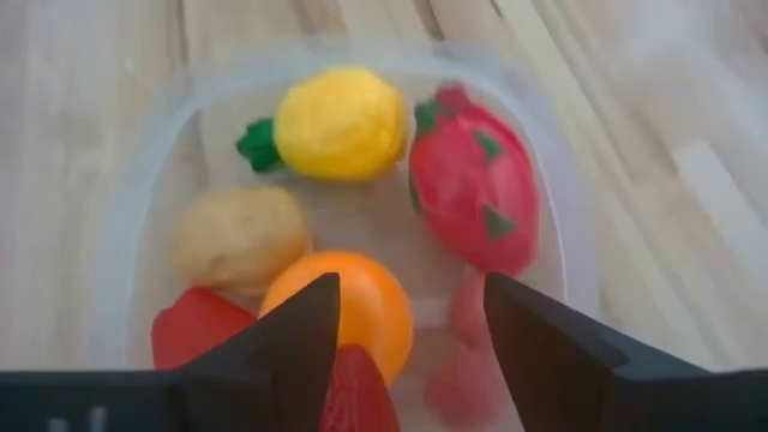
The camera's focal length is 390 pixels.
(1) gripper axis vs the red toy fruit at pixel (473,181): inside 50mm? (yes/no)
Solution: Yes
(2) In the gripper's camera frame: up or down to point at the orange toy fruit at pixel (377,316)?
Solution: Shift down, then it points at the orange toy fruit at pixel (377,316).
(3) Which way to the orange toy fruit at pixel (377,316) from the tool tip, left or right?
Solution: Hmm, left.
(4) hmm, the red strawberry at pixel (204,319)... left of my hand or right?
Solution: It's left for the red strawberry at pixel (204,319).
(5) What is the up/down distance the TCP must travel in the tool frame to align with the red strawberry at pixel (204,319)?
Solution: Should be 26mm down.
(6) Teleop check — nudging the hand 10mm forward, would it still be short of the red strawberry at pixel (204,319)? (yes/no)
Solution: Yes
